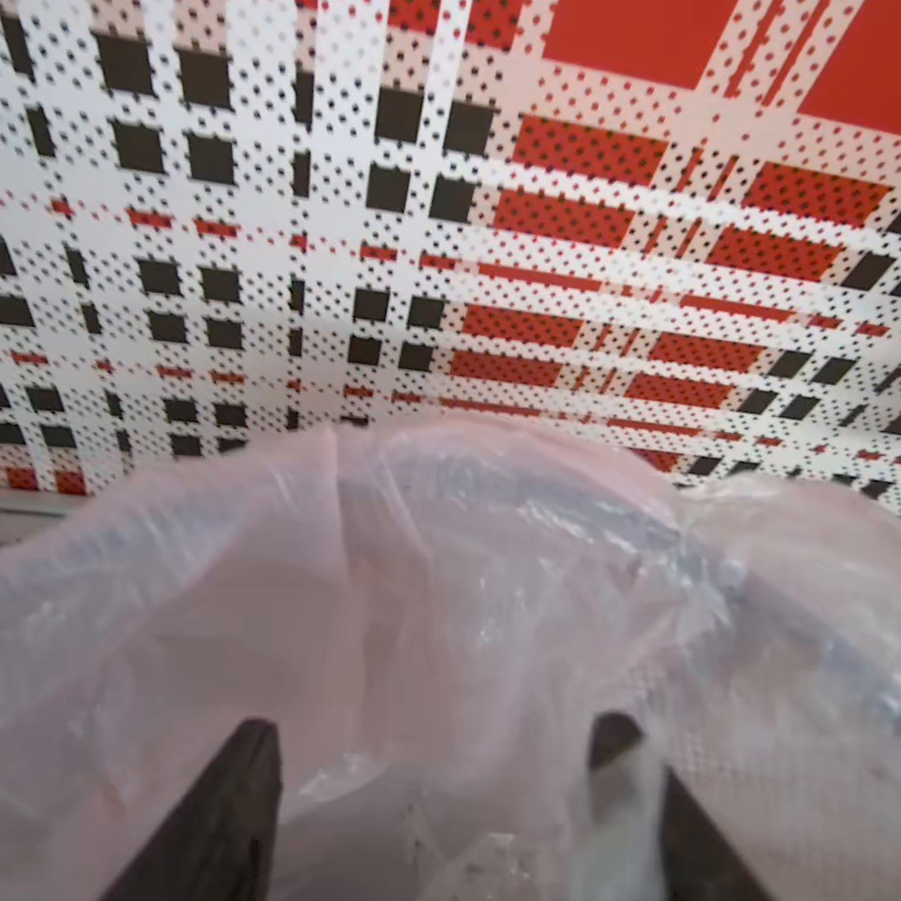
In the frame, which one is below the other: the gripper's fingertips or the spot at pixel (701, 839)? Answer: the spot at pixel (701, 839)
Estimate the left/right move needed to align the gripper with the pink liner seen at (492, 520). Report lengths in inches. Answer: right by 0.5
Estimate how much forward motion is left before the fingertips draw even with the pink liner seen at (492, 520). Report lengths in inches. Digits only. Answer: 1.8
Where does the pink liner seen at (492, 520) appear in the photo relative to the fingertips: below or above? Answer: above
